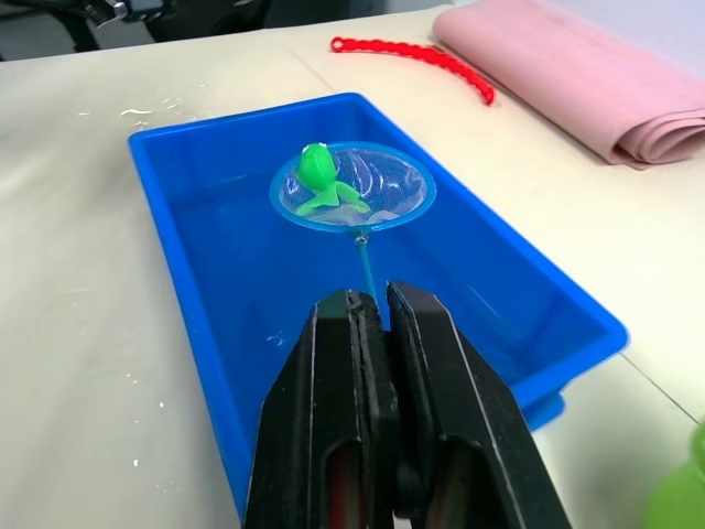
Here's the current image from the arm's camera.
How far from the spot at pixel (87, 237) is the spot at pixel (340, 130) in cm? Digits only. 23.6
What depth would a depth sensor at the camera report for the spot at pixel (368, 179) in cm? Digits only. 20.6
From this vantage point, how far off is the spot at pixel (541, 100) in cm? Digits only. 51.8
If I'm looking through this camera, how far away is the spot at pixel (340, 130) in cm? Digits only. 38.1
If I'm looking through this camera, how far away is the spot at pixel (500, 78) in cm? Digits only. 57.2
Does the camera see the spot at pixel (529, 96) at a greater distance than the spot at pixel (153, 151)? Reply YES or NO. YES
